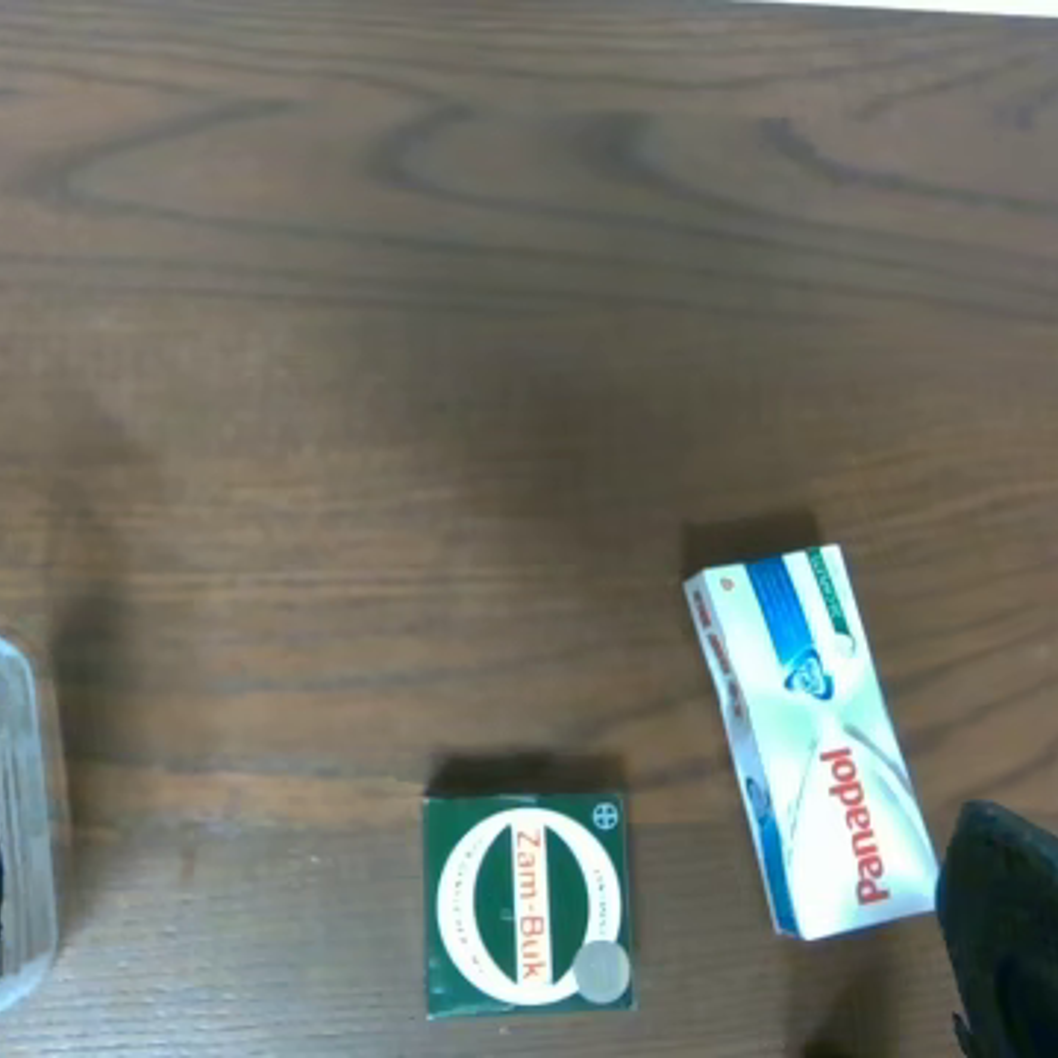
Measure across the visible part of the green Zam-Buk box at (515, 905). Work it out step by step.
Real size ≈ 6.1 cm
Opposite edges: (428, 908), (627, 903)
Size in the image = √((627 − 428)² + (908 − 903)²) = 199 px
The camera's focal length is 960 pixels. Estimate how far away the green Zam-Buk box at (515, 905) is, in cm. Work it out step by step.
Distance from the camera = focal length × real size / size in the image = 960 × 6.1 / 199 = 29.4 cm
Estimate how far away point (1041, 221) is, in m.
0.405
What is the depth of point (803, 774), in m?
0.299
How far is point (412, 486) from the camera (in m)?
0.347
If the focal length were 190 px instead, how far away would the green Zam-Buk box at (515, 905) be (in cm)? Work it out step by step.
Distance from the camera = focal length × real size / size in the image = 190 × 6.1 / 199 = 5.8 cm
